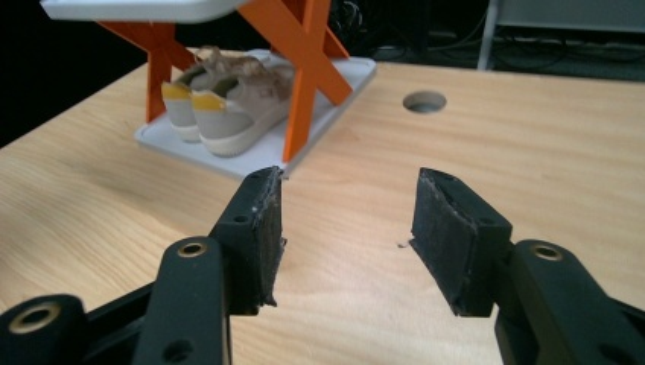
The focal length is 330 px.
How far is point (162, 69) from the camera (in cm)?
43.8
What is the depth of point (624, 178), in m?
0.265
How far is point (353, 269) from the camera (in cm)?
24.9
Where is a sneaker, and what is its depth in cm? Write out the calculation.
Position in the image: (241, 108)
Opposite edges: (232, 79), (262, 134)
Size in pixels = √((262 − 232)² + (134 − 79)²) = 63 px
Physical size ≈ 6.4 cm
Depth = focal length × physical size ÷ size in pixels = 330 × 6.4 ÷ 63 = 33.5 cm
